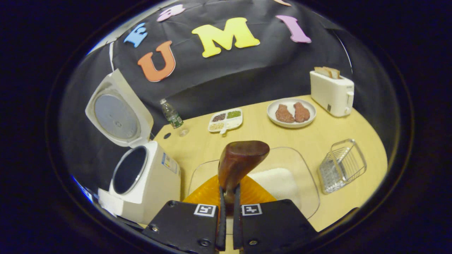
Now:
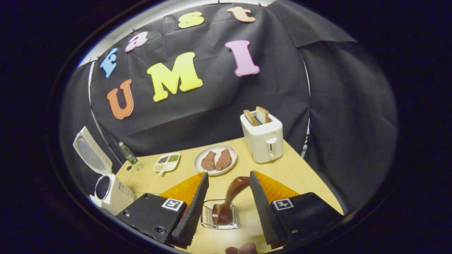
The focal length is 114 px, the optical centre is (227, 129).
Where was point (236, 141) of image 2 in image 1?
[303, 97]
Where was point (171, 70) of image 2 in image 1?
[222, 29]
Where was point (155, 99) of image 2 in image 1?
[205, 55]
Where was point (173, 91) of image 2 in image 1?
[228, 48]
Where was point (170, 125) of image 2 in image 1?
[224, 82]
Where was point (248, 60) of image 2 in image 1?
[300, 31]
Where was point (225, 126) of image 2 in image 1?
[283, 86]
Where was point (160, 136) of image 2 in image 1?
[209, 95]
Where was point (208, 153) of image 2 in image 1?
[279, 106]
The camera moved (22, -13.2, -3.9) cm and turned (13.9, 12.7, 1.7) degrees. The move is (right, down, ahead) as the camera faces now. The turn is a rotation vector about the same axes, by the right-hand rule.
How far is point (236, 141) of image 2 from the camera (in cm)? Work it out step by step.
In image 1: (303, 97)
Lens distortion: too large to triangulate
Depth ≈ 61.2 cm
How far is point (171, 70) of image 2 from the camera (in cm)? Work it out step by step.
In image 1: (222, 29)
Lens distortion: too large to triangulate
Depth ≈ 60.6 cm
